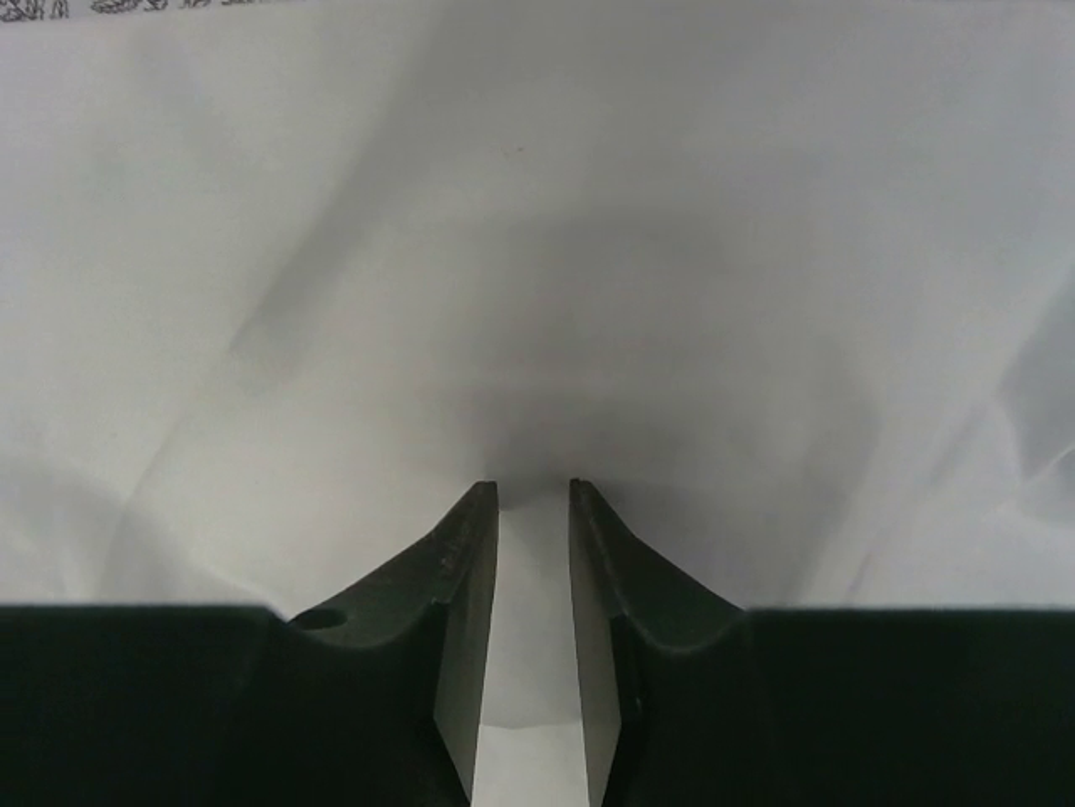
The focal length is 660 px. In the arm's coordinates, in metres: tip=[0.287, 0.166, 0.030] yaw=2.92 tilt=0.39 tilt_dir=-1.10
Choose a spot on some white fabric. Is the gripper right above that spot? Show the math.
White fabric: at (726, 261)
Where the gripper would land: (548, 456)
Error right in the image ≈ 0.035 m
Error up in the image ≈ 0.052 m
Image right, in the arm's axes = (cos(yaw), sin(yaw)) = (cos(2.92), sin(2.92)) = (-0.976, 0.220)
Image up, in the arm's axes = (-sin(yaw), cos(yaw)) = (-0.220, -0.976)
Move = error right × image right + error up × image up = 0.035 × (-0.976, 0.220) + 0.052 × (-0.220, -0.976) = (-0.046, -0.043) m
New position = tip + move = (0.287, 0.166) + (-0.046, -0.043) = (0.241, 0.123) m
Length of the move = √((-0.046)² + (-0.043)²) = 0.063 m
Lined up (within 0.02 m)? 0.063 ≥ 0.02, so no
